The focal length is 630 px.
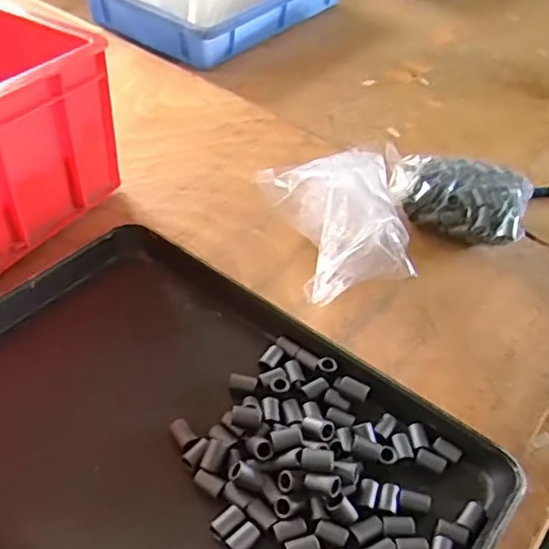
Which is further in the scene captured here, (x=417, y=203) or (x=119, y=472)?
(x=417, y=203)

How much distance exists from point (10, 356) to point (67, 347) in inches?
1.60

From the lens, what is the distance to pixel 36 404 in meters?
0.456

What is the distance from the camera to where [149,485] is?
0.419m

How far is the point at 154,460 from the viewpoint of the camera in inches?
17.06

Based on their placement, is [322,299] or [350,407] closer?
[350,407]

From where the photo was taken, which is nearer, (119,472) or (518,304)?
(119,472)

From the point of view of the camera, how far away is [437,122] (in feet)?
2.666

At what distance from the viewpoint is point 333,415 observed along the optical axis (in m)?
0.449

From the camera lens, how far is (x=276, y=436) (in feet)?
1.359

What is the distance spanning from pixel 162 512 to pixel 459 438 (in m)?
0.209

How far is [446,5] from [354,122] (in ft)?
1.453

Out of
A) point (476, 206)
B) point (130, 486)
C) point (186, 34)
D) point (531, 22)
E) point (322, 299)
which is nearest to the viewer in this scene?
point (130, 486)

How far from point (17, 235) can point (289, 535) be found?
33.5 cm

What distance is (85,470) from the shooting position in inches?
16.69

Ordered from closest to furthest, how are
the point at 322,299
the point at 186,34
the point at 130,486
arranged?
the point at 130,486
the point at 322,299
the point at 186,34

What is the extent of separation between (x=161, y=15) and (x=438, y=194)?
472mm

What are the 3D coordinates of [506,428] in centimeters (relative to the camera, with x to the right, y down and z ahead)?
(17.8, 11.8, 46.7)

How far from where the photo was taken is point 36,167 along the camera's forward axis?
538 mm

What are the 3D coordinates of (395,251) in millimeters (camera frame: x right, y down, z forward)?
(105, -20, 541)

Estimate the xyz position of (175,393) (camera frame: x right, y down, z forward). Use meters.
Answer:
(-0.074, 0.090, 0.474)

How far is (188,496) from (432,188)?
367 mm

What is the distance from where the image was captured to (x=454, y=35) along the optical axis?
3.293 ft
